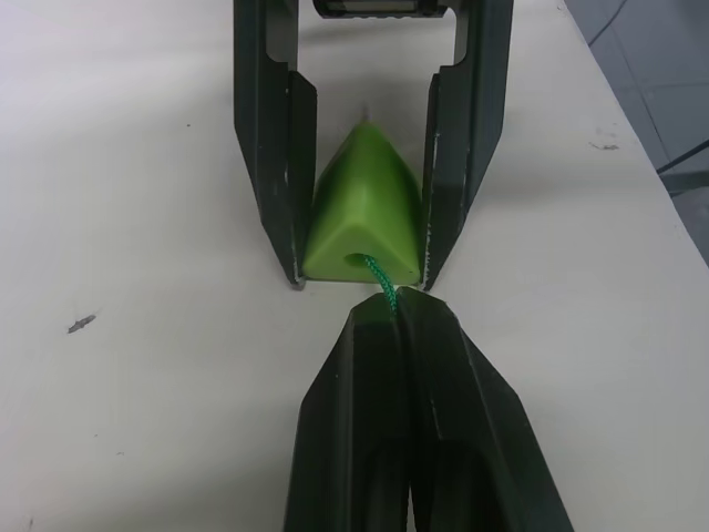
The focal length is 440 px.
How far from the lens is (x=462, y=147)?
0.307ft

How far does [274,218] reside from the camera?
99 millimetres

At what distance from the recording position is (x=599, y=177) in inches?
4.85

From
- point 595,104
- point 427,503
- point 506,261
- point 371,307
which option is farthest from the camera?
point 595,104

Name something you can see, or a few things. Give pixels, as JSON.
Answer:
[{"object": "lace", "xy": [382, 279]}]

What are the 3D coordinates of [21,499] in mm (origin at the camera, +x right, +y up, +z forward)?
(-72, -51, 93)

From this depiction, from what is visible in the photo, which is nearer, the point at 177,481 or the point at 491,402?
the point at 491,402

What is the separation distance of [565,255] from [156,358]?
0.349ft

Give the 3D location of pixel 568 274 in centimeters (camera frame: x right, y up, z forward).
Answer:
(5.5, -0.3, 10.9)

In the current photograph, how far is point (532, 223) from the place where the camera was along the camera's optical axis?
11.7 cm

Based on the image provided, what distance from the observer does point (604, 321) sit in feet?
0.338

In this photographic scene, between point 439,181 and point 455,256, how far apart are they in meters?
0.026

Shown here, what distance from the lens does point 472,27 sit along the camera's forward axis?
92 millimetres

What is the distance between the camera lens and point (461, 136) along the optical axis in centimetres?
9.3

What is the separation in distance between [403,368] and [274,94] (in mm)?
64

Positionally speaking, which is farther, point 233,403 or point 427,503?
point 233,403

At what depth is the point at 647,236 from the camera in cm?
11.4

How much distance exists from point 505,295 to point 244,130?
0.074 metres
